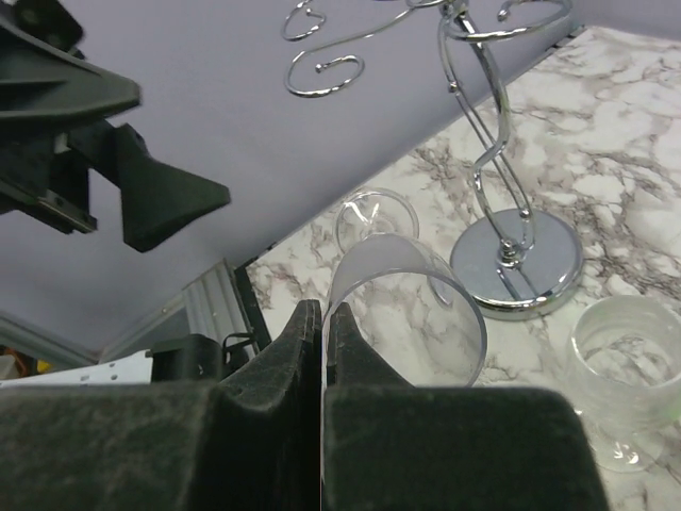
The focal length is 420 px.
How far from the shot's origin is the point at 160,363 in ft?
1.410

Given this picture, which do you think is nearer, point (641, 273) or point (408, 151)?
point (641, 273)

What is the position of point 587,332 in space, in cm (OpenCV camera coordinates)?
(15.4, 4.7, 26.1)

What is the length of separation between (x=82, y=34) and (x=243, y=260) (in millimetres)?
487

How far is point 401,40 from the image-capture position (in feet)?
2.055

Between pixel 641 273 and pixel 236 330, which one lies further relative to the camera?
pixel 236 330

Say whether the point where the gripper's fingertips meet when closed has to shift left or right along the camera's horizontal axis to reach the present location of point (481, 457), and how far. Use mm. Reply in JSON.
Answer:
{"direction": "right", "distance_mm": 16}

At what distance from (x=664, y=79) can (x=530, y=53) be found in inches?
9.46

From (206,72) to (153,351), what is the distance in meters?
0.361

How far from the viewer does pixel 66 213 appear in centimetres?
23.6

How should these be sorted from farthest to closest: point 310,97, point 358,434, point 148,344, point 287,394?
point 148,344 > point 310,97 > point 287,394 > point 358,434

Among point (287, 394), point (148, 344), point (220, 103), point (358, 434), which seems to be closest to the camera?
point (358, 434)

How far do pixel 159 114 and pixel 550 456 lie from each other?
0.620 metres

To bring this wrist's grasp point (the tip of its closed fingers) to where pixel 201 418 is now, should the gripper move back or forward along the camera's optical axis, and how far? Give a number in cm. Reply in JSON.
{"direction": "back", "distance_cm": 11.6}

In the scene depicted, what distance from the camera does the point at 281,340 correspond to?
4.12 inches

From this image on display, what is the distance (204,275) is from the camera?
28.87 inches

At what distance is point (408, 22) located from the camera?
615 mm

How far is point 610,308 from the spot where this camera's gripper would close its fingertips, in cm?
19.8

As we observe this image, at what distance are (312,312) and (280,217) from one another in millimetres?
615

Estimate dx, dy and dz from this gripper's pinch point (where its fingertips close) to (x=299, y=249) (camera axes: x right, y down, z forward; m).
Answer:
(-0.065, -0.034, 0.521)

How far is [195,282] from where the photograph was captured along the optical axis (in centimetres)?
73.2

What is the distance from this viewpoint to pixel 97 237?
0.618 metres

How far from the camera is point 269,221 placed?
0.724m

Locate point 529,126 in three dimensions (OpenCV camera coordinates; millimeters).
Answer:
(272, -194, 608)

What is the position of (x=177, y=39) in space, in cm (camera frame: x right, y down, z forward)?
(-20.7, -27.1, 51.2)

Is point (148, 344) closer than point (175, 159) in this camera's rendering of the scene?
No

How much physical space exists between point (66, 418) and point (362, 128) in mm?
694
